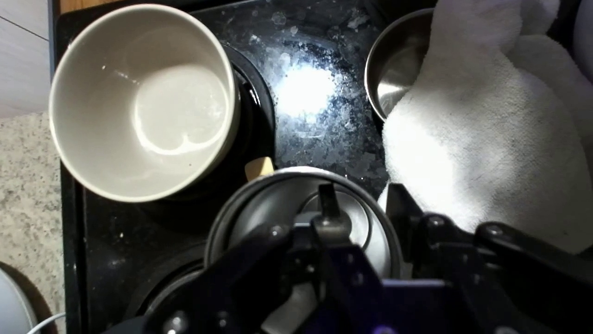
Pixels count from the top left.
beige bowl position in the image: (180,102)
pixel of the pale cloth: (482,138)
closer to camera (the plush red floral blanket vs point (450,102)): not visible
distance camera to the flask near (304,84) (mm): no flask in view
